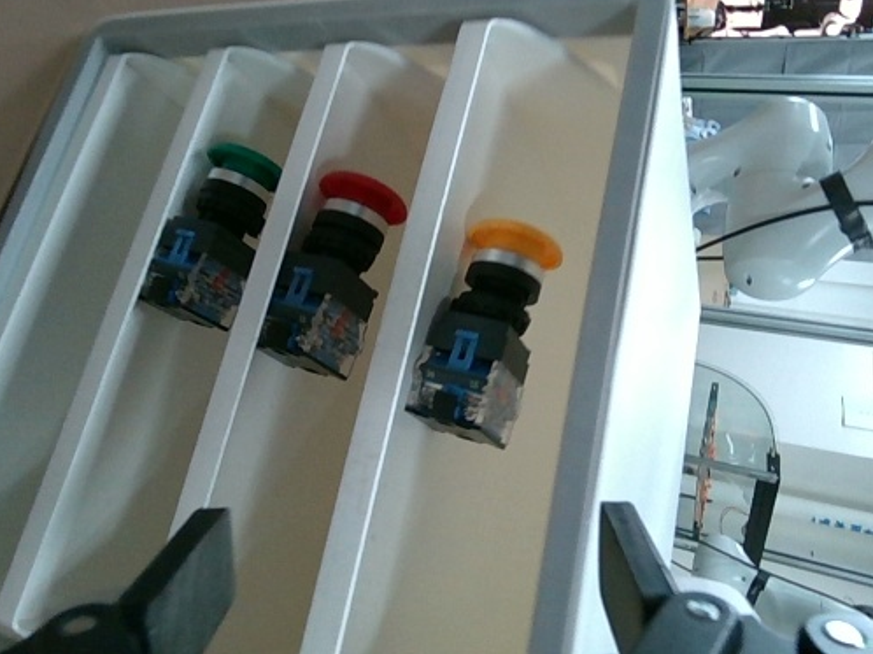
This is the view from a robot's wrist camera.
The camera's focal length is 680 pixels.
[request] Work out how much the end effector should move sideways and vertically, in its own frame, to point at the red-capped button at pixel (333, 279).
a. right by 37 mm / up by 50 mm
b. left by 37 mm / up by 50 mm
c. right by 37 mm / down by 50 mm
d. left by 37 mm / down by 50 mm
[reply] b. left by 37 mm / up by 50 mm
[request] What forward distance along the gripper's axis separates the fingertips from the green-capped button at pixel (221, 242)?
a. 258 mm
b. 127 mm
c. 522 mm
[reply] b. 127 mm
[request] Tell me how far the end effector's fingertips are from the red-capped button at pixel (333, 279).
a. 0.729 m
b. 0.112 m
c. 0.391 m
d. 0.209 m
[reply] b. 0.112 m
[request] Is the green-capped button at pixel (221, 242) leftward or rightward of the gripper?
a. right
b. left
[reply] b. left
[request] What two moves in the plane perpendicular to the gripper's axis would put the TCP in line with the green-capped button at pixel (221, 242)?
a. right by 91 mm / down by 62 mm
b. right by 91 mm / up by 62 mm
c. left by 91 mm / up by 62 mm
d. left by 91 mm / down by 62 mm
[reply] c. left by 91 mm / up by 62 mm
